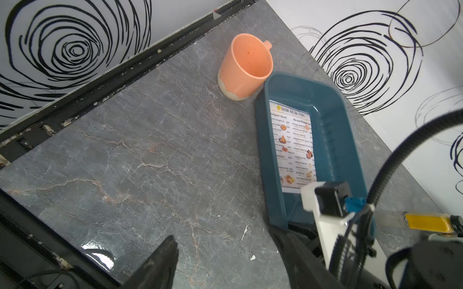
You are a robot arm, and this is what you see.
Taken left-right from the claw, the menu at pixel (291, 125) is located one hundred fifty-seven millimetres to the right.
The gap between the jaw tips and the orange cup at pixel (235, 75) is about two hundred sixty-two millimetres.
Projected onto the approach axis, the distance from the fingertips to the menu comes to three hundred twenty-six millimetres.
